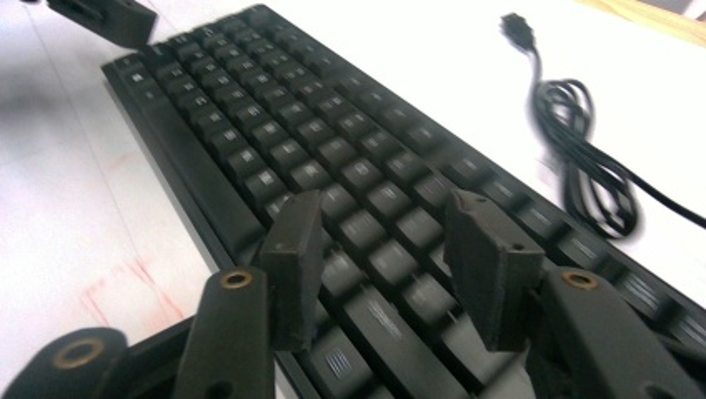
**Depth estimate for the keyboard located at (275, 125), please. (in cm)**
around 19.0 cm

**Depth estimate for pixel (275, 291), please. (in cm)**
around 7.4 cm

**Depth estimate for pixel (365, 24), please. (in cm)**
around 29.3 cm

